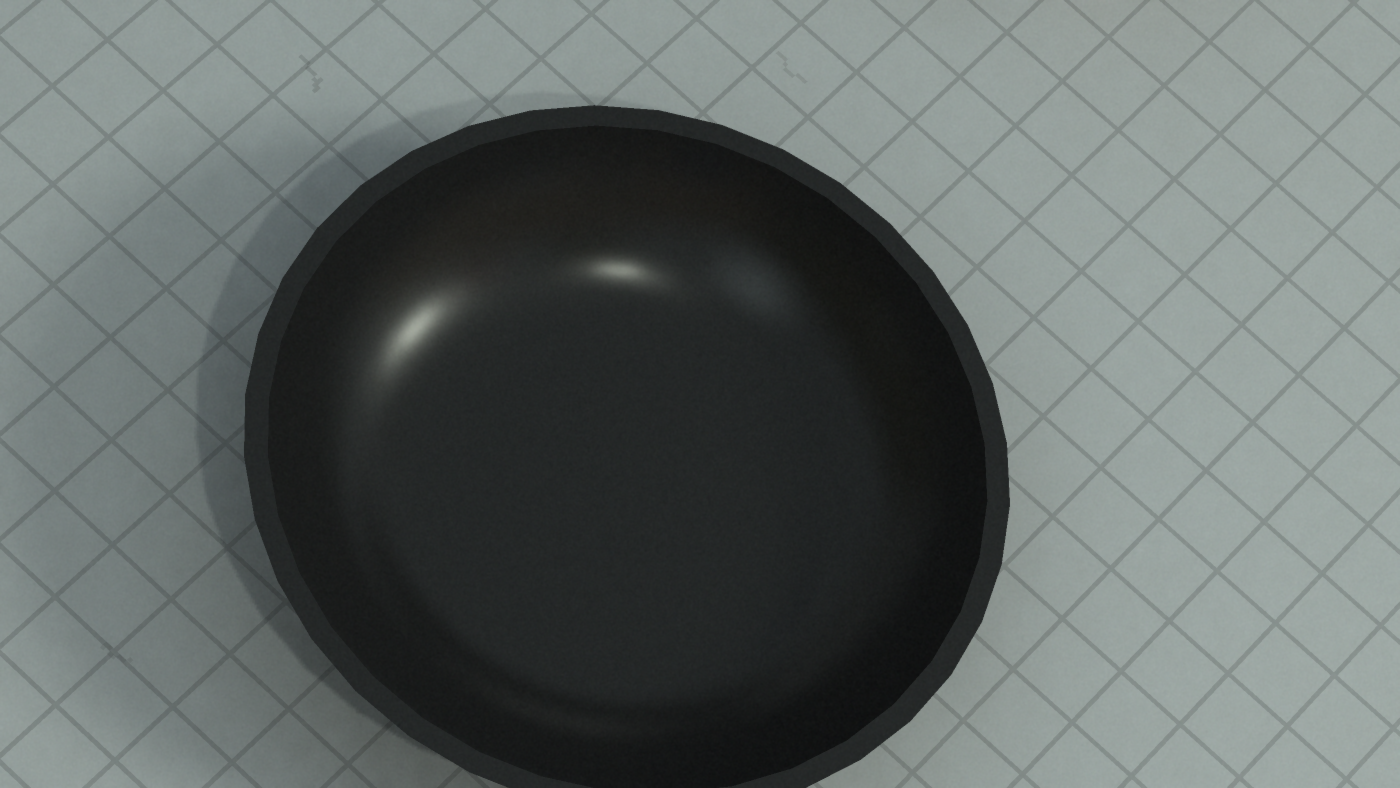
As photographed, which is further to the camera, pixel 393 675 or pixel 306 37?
pixel 306 37

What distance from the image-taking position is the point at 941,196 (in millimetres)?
695

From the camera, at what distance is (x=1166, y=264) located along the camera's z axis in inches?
27.45

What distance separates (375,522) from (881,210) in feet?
0.288

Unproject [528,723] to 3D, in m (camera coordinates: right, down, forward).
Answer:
(-0.022, 0.042, 0.642)

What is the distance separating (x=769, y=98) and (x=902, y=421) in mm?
56

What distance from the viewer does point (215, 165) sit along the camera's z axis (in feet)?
2.216

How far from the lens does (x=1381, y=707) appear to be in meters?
0.675

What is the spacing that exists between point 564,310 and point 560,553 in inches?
1.36

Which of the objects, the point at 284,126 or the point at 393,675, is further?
the point at 284,126

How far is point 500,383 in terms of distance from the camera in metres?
0.665

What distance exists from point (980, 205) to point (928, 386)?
0.135ft

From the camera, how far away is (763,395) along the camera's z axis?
67.2 cm

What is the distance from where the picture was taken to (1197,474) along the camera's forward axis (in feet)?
2.245

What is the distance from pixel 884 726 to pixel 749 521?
0.041 meters

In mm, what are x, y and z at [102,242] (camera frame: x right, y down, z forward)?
(-78, -20, 667)

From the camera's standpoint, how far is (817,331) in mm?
672

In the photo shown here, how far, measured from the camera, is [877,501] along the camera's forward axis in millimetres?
664

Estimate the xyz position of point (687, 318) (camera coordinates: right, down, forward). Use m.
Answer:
(-0.002, -0.010, 0.674)
